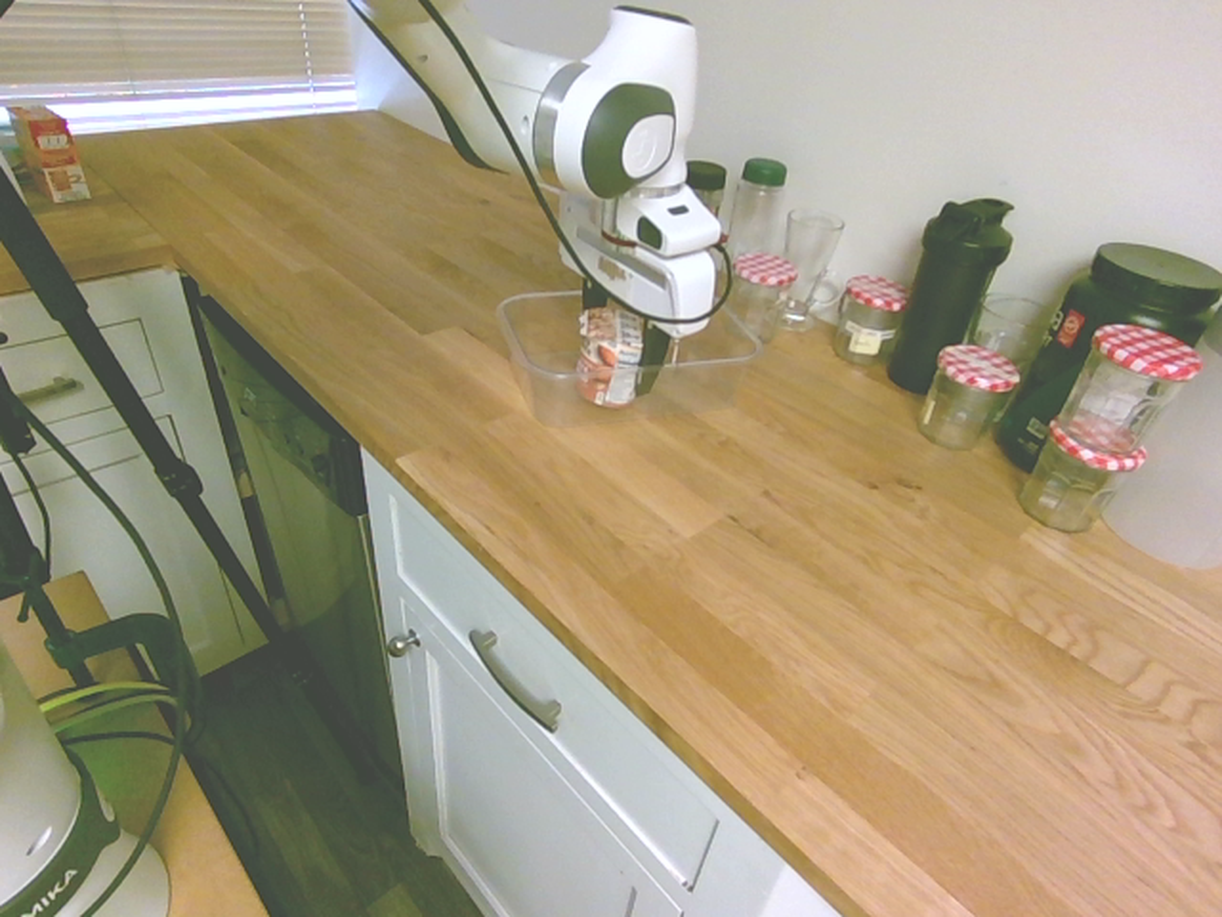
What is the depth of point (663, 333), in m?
0.734
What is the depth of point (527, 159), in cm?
58.3
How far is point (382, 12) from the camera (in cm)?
42.1
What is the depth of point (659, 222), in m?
0.645
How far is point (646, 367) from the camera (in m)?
0.761
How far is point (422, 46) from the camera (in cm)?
51.3
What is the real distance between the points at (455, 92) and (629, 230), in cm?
18.2
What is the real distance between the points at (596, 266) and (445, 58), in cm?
26.0
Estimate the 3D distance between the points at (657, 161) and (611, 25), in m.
0.108
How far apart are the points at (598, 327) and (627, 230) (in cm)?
15.7
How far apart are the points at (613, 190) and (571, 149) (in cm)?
4.5
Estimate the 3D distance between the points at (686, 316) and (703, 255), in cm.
5.5
